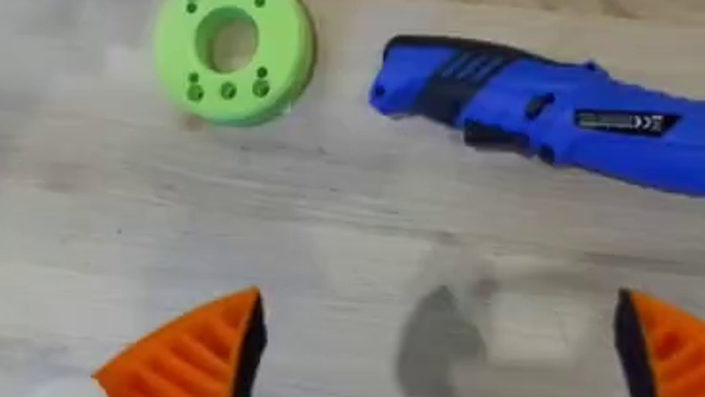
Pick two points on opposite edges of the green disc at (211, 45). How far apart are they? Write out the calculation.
True size ≈ 9.0 cm
Opposite edges: (155, 45), (313, 45)
Size in pixels = 313 − 155 = 158 px
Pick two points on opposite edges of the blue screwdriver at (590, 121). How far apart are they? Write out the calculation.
True size ≈ 5.1 cm
Opposite edges: (580, 167), (602, 69)
Size in pixels = √((602 − 580)² + (167 − 69)²) = 100 px
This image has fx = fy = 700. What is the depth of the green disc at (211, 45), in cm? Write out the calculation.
Distance from the camera = focal length × true size ÷ size in pixels = 700 × 9.0 ÷ 158 = 39.9 cm
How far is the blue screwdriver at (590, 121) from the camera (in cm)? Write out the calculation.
Distance from the camera = focal length × true size ÷ size in pixels = 700 × 5.1 ÷ 100 = 35.7 cm
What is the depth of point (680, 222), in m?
0.384
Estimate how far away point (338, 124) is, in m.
0.406
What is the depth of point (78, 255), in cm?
42.2
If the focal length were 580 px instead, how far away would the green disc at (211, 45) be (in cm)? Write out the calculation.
Distance from the camera = focal length × true size ÷ size in pixels = 580 × 9.0 ÷ 158 = 33.0 cm
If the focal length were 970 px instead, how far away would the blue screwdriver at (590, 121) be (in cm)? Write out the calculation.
Distance from the camera = focal length × true size ÷ size in pixels = 970 × 5.1 ÷ 100 = 49.5 cm
